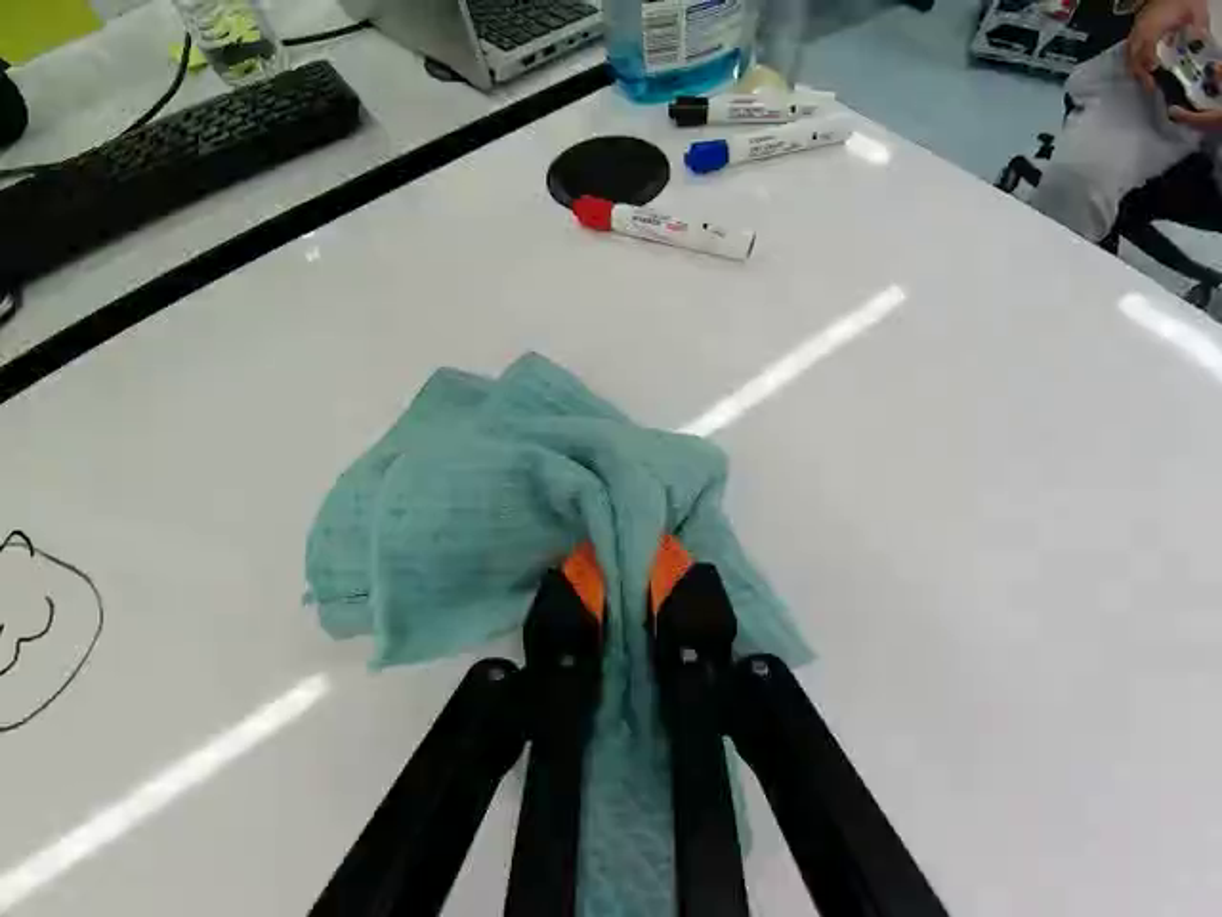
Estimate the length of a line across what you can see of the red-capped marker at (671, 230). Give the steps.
True size ≈ 12.0 cm
Endpoints: (574, 209), (751, 248)
Size in the image = sqrt((751 - 574)^2 + (248 - 209)^2) = 181 px
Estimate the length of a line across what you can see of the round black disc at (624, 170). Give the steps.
True size ≈ 8.9 cm
Endpoints: (548, 170), (669, 170)
Size in the image = 669 - 548 = 121 px
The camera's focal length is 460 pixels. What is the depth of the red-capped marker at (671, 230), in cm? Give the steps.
Depth = focal length * true size / size in the image = 460 * 12.0 / 181 = 30.5 cm
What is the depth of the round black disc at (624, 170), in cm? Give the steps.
Depth = focal length * true size / size in the image = 460 * 8.9 / 121 = 33.8 cm
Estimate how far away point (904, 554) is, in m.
0.204
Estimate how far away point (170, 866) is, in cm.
17.0
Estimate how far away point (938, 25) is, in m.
1.884
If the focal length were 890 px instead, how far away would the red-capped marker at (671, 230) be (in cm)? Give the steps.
Depth = focal length * true size / size in the image = 890 * 12.0 / 181 = 59.0 cm
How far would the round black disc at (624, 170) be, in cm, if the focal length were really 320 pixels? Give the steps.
Depth = focal length * true size / size in the image = 320 * 8.9 / 121 = 23.5 cm
